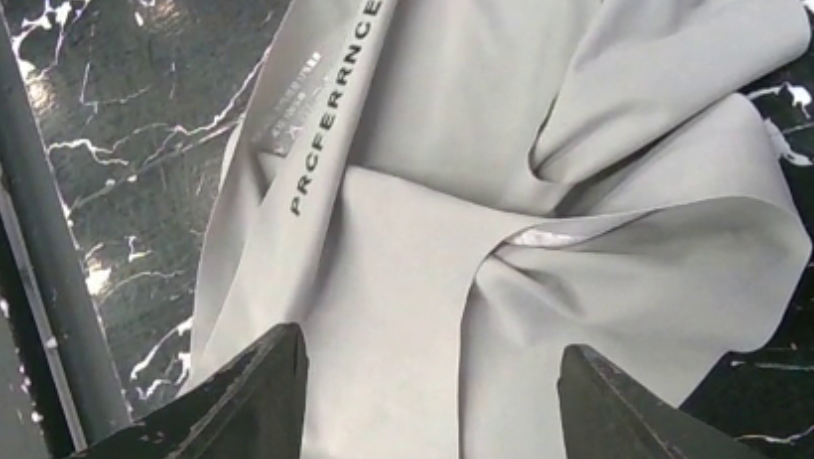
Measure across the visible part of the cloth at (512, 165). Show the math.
Real span ≈ 19.8 cm
Endpoints: (262, 65), (796, 279)
Apparent span = √((796 - 262)² + (279 - 65)²) = 575 px
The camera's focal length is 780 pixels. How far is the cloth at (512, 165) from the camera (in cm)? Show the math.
Distance from the camera = focal length · real span / apparent span = 780 · 19.8 / 575 = 26.9 cm
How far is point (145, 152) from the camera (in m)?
0.31
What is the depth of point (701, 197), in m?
0.22
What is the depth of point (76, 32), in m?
0.33
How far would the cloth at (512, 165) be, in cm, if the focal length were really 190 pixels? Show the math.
Distance from the camera = focal length · real span / apparent span = 190 · 19.8 / 575 = 6.5 cm
